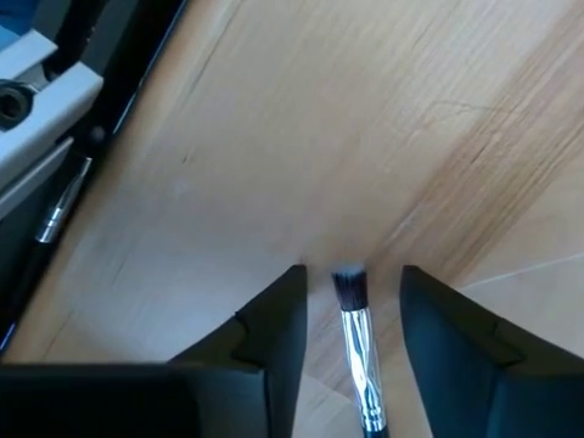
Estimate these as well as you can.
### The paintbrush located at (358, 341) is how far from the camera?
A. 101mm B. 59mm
A

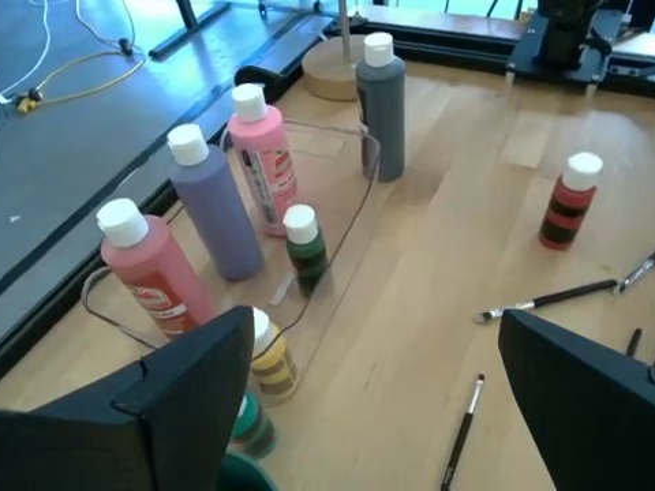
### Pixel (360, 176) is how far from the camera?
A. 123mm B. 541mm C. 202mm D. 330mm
B

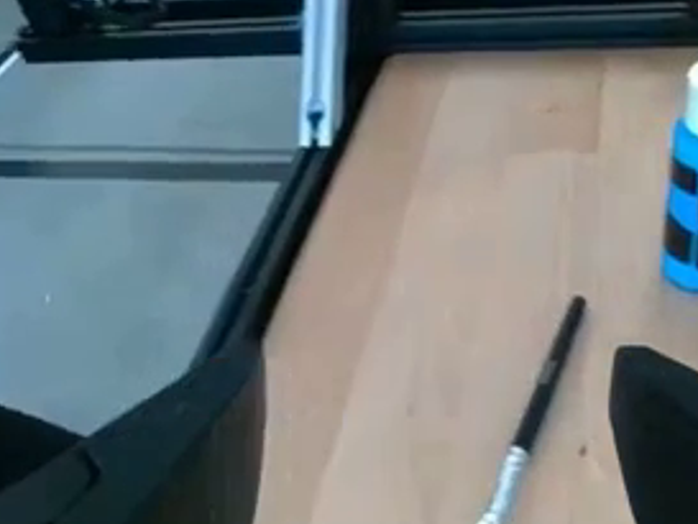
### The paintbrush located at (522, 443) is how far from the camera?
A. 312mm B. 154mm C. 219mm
A

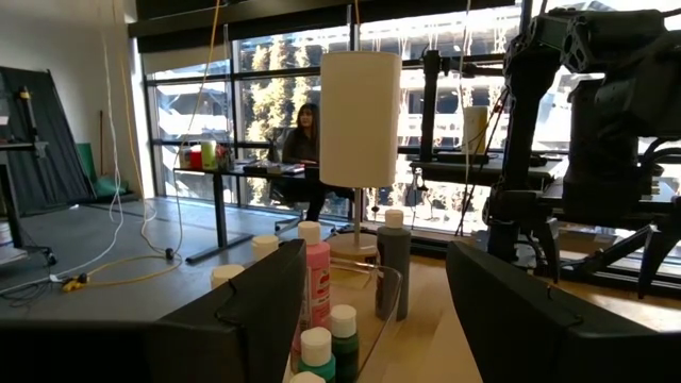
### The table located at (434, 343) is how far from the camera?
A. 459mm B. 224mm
A

